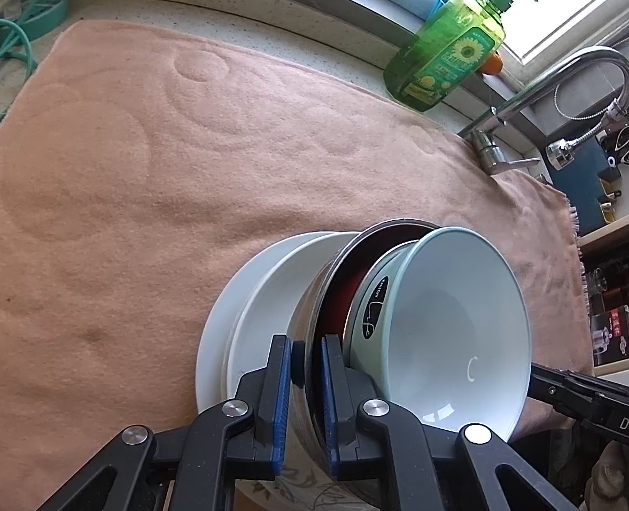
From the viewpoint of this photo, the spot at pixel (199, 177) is 21.6 cm away.
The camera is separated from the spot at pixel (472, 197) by 38.4 cm.
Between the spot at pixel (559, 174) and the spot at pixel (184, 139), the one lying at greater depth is the spot at pixel (559, 174).
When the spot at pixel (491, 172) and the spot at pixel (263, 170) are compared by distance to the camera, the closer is the spot at pixel (263, 170).
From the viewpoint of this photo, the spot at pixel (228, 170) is 23.0 cm away.
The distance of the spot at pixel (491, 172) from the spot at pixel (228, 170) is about 38.0 cm.
